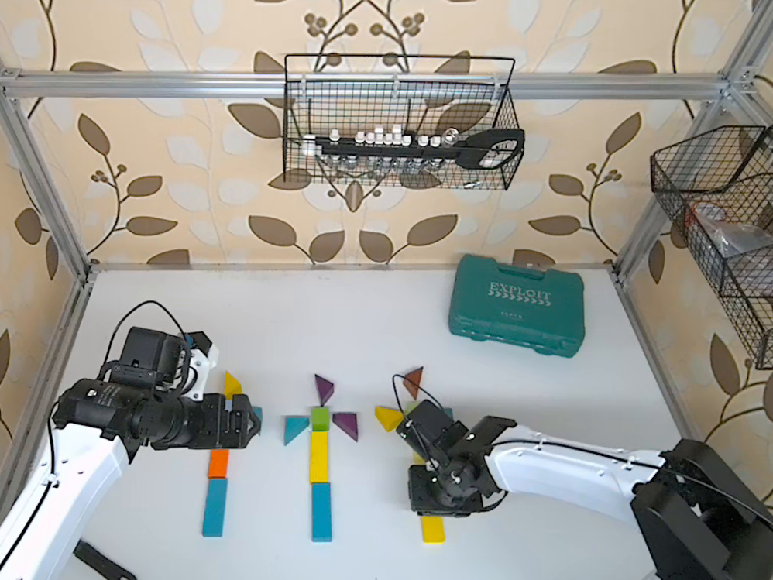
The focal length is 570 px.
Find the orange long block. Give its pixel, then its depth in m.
(219, 461), 0.949 m
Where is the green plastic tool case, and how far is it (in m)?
(490, 301), 1.109 m
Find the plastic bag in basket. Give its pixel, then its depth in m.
(760, 262), 0.713 m
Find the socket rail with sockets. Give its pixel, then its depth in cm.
(487, 148), 83.7 cm
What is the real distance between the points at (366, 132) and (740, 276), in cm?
52.4
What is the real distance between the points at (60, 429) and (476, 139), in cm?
65.8
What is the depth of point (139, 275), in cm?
123.6
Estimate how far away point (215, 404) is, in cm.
69.1
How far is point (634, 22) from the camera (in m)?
0.86
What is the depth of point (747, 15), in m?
0.86
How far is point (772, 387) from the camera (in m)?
0.88
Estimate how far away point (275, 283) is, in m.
1.22
